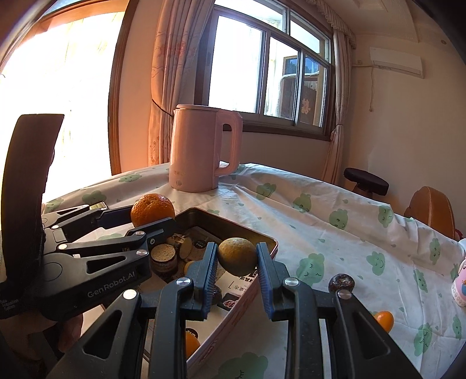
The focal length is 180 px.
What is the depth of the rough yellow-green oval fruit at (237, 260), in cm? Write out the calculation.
Actual size ~ 2.5 cm
Edge pixels: (237, 237), (237, 276)
Apparent size = 276 - 237 = 39 px
Distance from the camera = focal length * actual size / apparent size = 180 * 2.5 / 39 = 11.5 cm
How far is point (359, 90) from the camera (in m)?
1.664
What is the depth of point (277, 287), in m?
0.072
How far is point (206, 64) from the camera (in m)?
0.928
